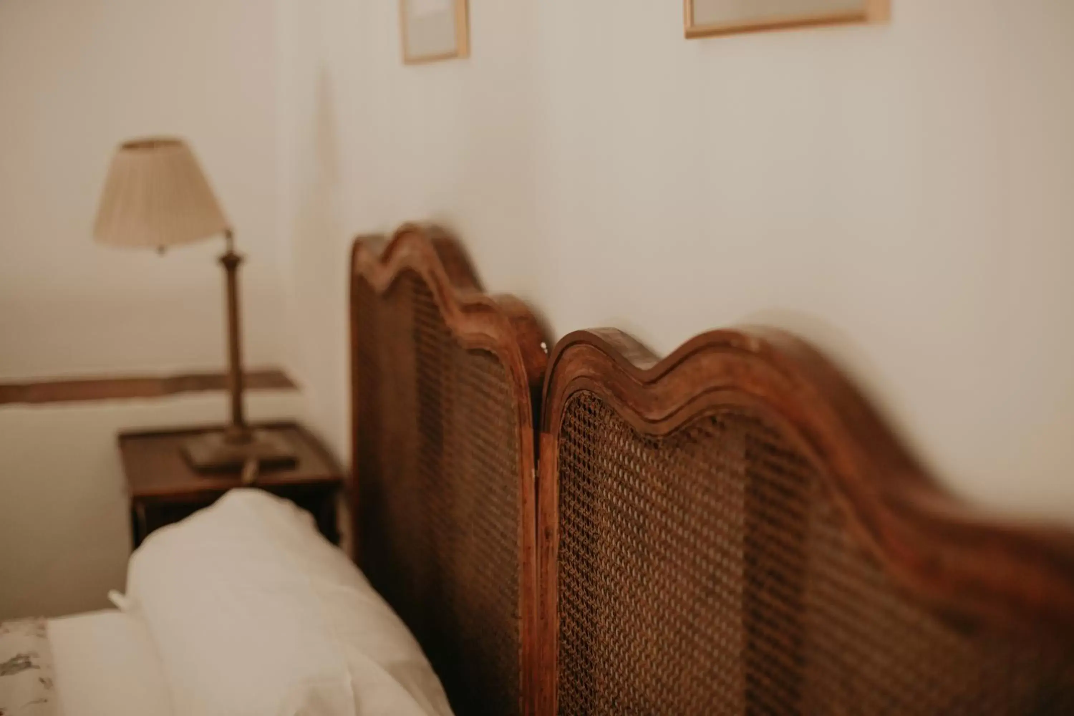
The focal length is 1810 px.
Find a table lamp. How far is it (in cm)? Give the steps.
Position in the image: (177, 218)
Edge pixels: (139, 141), (255, 472)
Size in pixels = sqrt((255 - 139)**2 + (472 - 141)**2) = 351 px
Physical size ~ 57.8 cm
Distance = focal length * physical size / size in pixels = 1810 * 57.8 / 351 = 298.1 cm
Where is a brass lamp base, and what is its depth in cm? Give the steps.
Position in the image: (237, 451)
Edge pixels: (183, 452), (293, 450)
Size in pixels = sqrt((293 - 183)**2 + (452 - 450)**2) = 110 px
Physical size ~ 18.8 cm
Distance = focal length * physical size / size in pixels = 1810 * 18.8 / 110 = 309.3 cm
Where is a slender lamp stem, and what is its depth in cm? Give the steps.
Position in the image: (235, 345)
Edge pixels: (229, 229), (237, 441)
Size in pixels = sqrt((237 - 229)**2 + (441 - 229)**2) = 212 px
Physical size ~ 36.5 cm
Distance = focal length * physical size / size in pixels = 1810 * 36.5 / 212 = 311.6 cm
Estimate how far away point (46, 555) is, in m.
3.29
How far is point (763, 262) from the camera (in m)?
1.92
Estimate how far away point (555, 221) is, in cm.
227.7
